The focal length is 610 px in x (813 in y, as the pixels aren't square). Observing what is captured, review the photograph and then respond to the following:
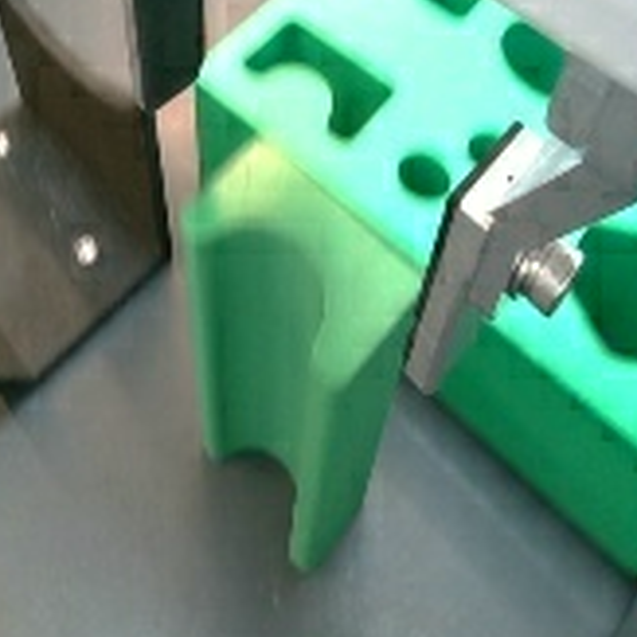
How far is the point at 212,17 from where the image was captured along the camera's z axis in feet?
1.220

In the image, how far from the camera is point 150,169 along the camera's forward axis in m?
0.246

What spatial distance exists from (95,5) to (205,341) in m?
0.257

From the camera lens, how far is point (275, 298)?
0.598ft

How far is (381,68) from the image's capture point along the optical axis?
28.0cm

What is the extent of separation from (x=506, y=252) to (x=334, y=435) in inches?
2.62

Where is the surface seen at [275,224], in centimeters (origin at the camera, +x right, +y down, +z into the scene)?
(-1.2, -1.9, 16.5)

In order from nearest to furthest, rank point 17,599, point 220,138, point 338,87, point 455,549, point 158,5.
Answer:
point 158,5
point 17,599
point 455,549
point 220,138
point 338,87

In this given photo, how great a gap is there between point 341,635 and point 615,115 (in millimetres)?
166

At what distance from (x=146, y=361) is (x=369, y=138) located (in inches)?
4.65

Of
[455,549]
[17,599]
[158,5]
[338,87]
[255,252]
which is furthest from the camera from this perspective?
[338,87]

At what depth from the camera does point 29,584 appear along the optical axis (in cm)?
21.2

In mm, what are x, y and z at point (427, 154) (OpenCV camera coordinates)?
(44, -51, 258)

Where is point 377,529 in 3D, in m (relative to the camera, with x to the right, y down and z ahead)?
(0.022, 0.060, 0.236)

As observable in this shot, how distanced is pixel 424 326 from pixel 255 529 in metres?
0.125

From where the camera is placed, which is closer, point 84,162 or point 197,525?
point 197,525

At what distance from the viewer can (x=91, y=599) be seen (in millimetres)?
212

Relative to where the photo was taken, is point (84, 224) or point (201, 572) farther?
point (84, 224)

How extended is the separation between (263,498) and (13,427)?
0.346ft

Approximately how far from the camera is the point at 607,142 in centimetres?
9.6

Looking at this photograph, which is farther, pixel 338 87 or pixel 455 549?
pixel 338 87

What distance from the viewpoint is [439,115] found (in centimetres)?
26.8

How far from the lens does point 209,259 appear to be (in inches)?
6.61
